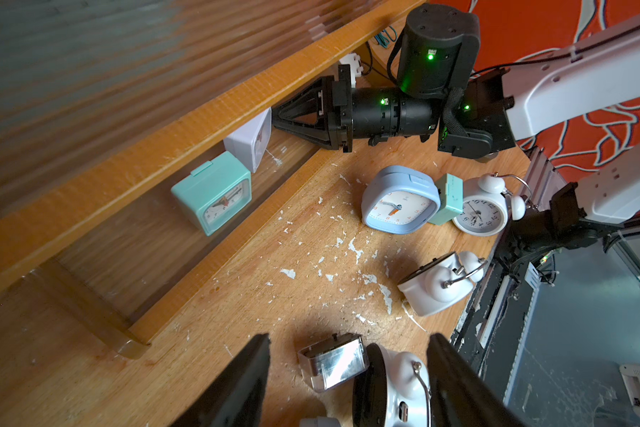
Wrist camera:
hand lined up w/ the dark cube clock near (332, 361) to within 2 in? Return JSON.
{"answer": false}
how far r the fingers from the teal cube clock near (215, 193)
(in inches) Return JSON.
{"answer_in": 6.7}
The dark cube clock near (332, 361): how far in front of the fingers, along the direction the hand points (inches)? Return JSON.
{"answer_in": 3.1}
